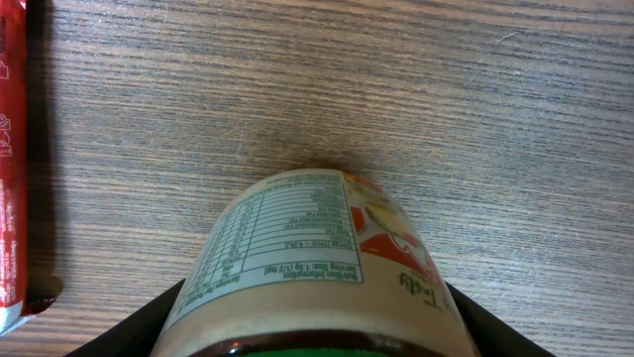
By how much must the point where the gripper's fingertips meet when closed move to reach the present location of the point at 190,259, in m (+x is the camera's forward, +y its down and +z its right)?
(0.034, -0.002, -0.049)

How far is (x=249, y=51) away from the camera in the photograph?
3.74 inches

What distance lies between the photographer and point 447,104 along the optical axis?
103mm

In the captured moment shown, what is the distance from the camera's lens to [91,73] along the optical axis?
9.6cm

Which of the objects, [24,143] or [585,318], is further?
[585,318]

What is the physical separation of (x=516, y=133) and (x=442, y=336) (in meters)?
0.082

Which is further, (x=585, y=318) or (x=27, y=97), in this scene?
(x=585, y=318)

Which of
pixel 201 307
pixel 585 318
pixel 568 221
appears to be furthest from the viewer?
pixel 585 318

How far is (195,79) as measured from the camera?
0.098 m

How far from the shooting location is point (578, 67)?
99mm

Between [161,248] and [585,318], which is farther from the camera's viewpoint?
[585,318]

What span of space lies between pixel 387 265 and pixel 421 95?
6.1 cm

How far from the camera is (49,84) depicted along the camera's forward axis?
3.84 inches

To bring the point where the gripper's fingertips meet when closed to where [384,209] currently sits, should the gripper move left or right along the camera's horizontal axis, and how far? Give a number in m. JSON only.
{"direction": "right", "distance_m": 0.019}

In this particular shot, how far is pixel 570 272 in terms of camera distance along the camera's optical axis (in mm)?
136

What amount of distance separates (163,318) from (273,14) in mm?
83

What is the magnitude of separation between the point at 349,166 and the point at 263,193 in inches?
1.40

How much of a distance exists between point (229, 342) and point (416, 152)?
0.278ft

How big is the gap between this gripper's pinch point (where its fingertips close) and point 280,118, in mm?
56

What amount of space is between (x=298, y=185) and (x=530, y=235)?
0.331 feet

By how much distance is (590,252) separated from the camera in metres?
0.132

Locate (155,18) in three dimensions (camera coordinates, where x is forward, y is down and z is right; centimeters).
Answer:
(9.0, -4.5, -4.5)

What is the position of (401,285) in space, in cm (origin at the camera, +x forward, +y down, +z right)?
(6.1, 2.0, 1.7)

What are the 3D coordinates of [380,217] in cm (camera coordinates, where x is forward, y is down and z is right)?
(8.0, 1.0, 1.7)

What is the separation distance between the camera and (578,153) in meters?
0.112

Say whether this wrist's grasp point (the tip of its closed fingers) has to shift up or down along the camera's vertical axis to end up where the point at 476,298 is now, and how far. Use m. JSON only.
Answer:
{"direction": "down", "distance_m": 0.019}

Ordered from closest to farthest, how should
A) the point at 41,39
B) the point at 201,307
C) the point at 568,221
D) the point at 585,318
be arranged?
the point at 201,307, the point at 41,39, the point at 568,221, the point at 585,318
